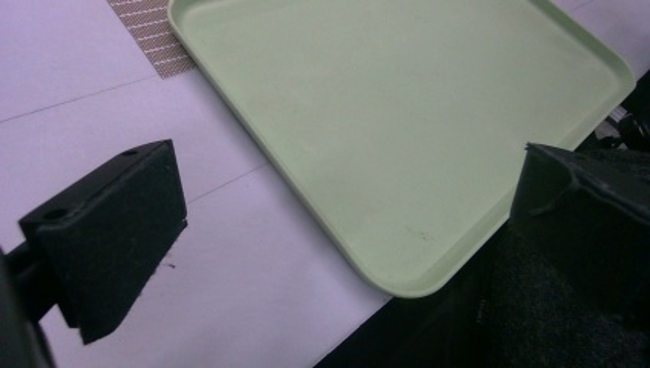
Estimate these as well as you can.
40 cm: is the surface at column 154, row 287 farther than that from the camera? Reply YES or NO.
NO
Check which of the surface at column 25, row 193 and the surface at column 59, row 258 is farther from the camera.
surface at column 25, row 193
Is the surface at column 485, row 114 nearer than 10 cm to the camera or not? Reply YES or NO.
NO
depth from camera for the surface at column 170, row 40
Give it in cm. No need to be exact. Leave out the unit.
23
Report the depth value at the surface at column 299, row 141. Give it in cm. No need to be exact. Leave out the unit.
21
Depth of the surface at column 327, row 316 from the viewer in cm? No need to be exact. Leave out the unit.
17
